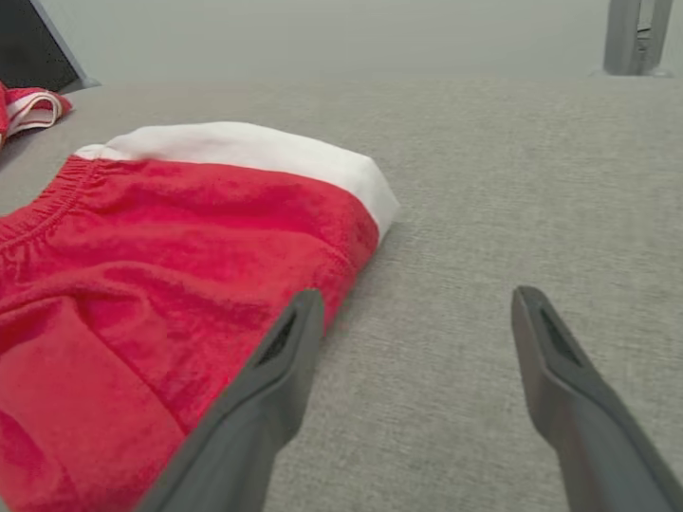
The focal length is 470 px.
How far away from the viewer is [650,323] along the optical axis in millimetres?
151

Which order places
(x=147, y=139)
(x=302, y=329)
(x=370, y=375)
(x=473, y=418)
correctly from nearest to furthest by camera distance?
(x=302, y=329), (x=473, y=418), (x=370, y=375), (x=147, y=139)

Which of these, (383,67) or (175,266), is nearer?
(175,266)

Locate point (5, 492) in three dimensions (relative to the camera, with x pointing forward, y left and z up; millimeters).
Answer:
(133, 88, -63)

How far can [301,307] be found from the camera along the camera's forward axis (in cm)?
10.0

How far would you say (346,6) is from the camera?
2.146 feet

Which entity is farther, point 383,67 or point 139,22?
point 139,22

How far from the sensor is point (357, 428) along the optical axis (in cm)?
15.7

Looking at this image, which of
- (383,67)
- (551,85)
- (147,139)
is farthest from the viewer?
(383,67)

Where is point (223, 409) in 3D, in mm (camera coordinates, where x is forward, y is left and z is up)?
(78, 19, -25)

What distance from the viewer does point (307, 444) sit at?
0.521 feet

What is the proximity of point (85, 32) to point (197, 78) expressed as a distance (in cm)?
23.7

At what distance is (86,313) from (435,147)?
191 millimetres

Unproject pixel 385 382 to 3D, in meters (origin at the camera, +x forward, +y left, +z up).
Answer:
(0.166, -0.016, -0.045)

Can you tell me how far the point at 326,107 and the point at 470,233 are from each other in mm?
189

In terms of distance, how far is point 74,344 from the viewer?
16.0cm

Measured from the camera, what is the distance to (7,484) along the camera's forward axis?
0.441 ft

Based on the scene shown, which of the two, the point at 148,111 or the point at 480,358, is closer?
the point at 480,358

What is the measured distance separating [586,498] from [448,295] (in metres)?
0.124

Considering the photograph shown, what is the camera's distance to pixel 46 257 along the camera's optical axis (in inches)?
8.06

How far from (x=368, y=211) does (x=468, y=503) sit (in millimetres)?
110

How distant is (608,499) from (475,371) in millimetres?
101

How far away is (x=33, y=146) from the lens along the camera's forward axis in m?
0.433
